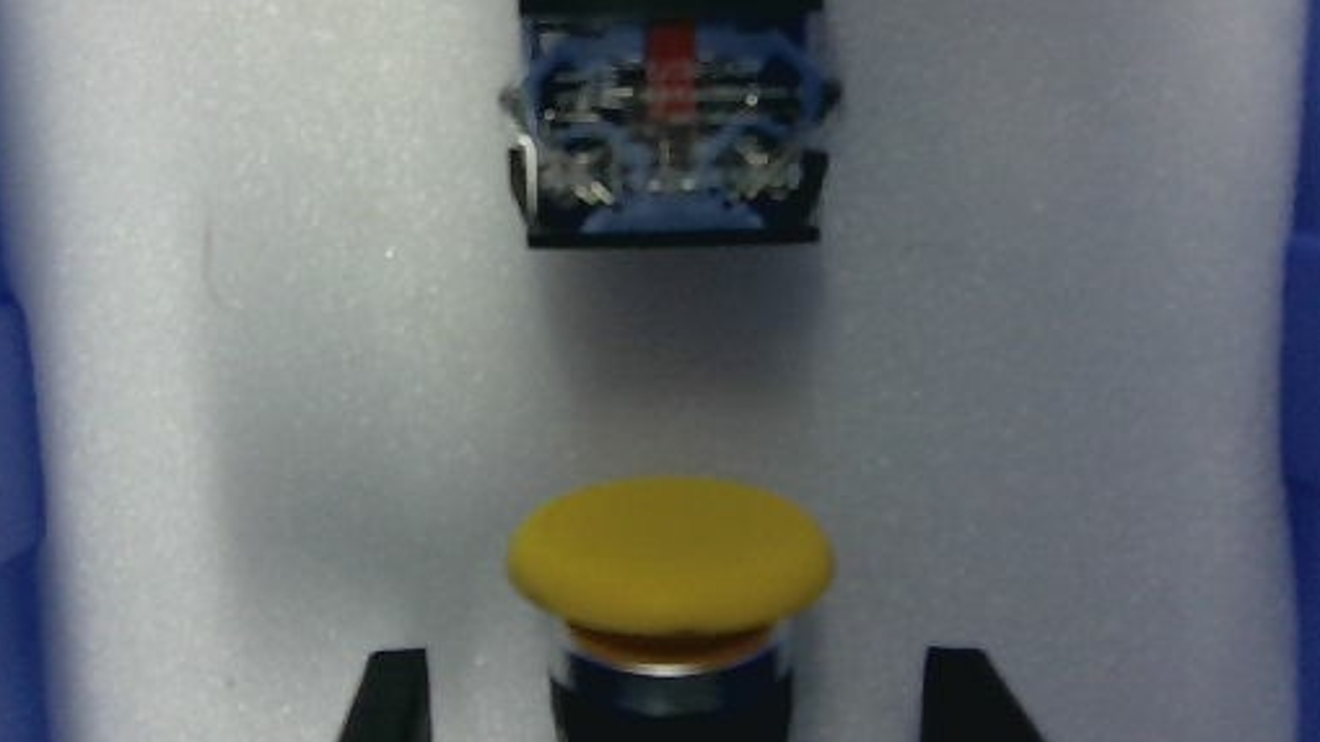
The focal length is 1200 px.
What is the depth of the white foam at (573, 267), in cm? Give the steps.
Real span: about 16.7 cm
Edges: (16, 267), (1277, 267)
Apparent span = 1277 - 16 = 1261 px
Depth = focal length * real span / apparent span = 1200 * 16.7 / 1261 = 15.9 cm
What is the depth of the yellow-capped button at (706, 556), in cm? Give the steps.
Real span: about 3.9 cm
Edges: (509, 556), (831, 556)
Apparent span = 831 - 509 = 322 px
Depth = focal length * real span / apparent span = 1200 * 3.9 / 322 = 14.5 cm
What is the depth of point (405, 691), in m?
0.145
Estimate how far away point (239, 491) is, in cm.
16.2
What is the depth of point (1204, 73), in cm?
15.7
